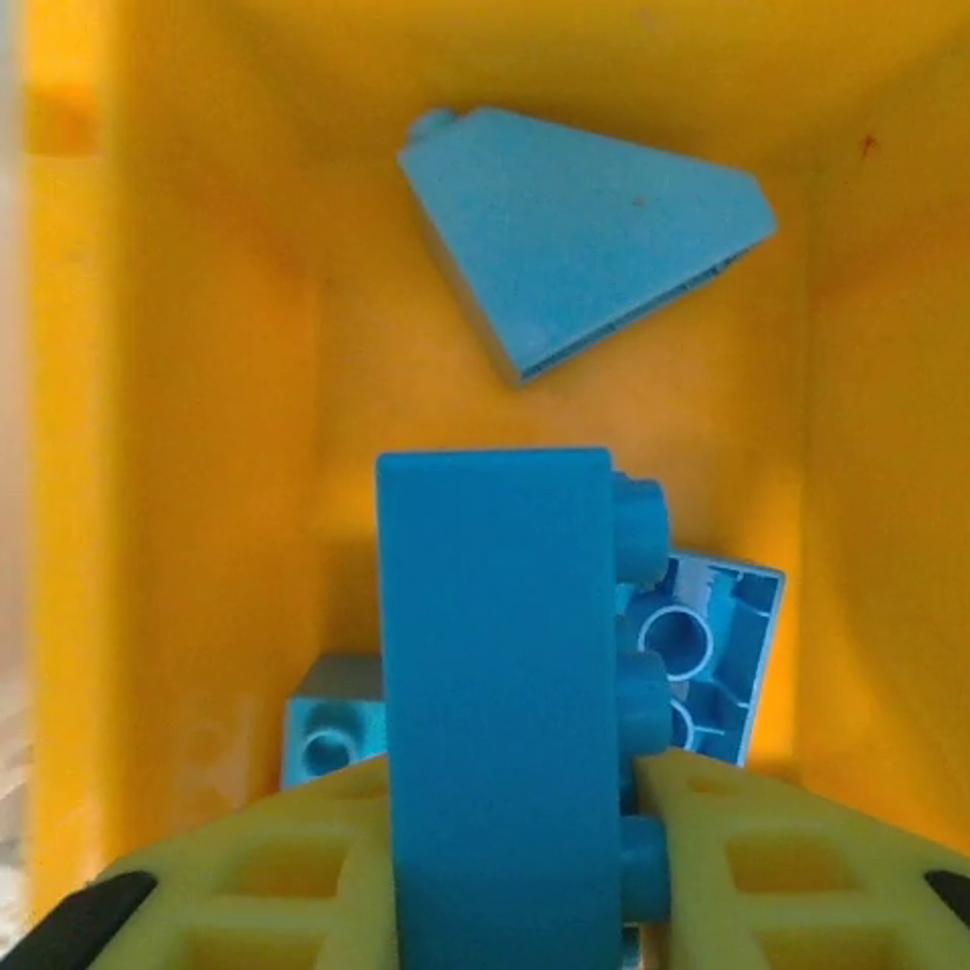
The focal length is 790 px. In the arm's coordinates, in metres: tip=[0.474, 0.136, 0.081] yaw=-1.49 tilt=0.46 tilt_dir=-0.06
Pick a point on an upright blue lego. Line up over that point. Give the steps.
Upright blue lego: at (496, 667)
Going straight down, the gripper lands at: (534, 786)
Error right in the picture ≈ -0.005 m
Error up in the picture ≈ 0.020 m
Picture right, in the arm's axes = (cos(yaw), sin(yaw)) = (cos(-1.49), sin(-1.49)) = (0.081, -0.997)
Picture up, in the arm's axes = (-sin(yaw), cos(yaw)) = (0.997, 0.081)
Move = error right * picture right + error up * picture up = -0.005 * (0.081, -0.997) + 0.020 * (0.997, 0.081) = (0.020, 0.007) m
Target = tip + move = (0.474, 0.136) + (0.020, 0.007) = (0.494, 0.143) m
Distance to move = sqrt(0.020^2 + 0.007^2) = 0.021 m
Lined up before the move (within 0.02 m)? 0.021 >= 0.02, so no
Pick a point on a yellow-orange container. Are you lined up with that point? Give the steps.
Yellow-orange container: at (174, 407)
Going straight down, the gripper lands at: (534, 786)
Error right in the picture ≈ -0.042 m
Error up in the picture ≈ 0.044 m
Picture right, in the arm's axes = (cos(yaw), sin(yaw)) = (cos(-1.49), sin(-1.49)) = (0.081, -0.997)
Picture up, in the arm's axes = (-sin(yaw), cos(yaw)) = (0.997, 0.081)
Move = error right * picture right + error up * picture up = -0.042 * (0.081, -0.997) + 0.044 * (0.997, 0.081) = (0.040, 0.045) m
Target = tip + move = (0.474, 0.136) + (0.040, 0.045) = (0.514, 0.181) m
Distance to move = sqrt(0.040^2 + 0.045^2) = 0.060 m
Lined up (within 0.02 m)? 0.060 >= 0.02, so no
